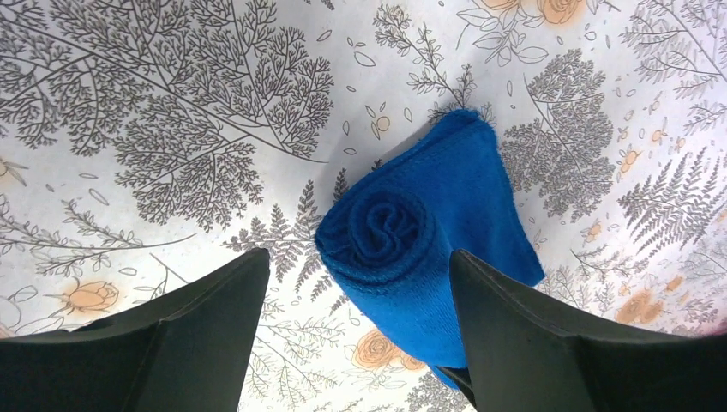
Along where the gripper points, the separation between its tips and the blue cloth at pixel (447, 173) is 61 millimetres.
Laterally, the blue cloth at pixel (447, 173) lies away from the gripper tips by 47 millimetres right.
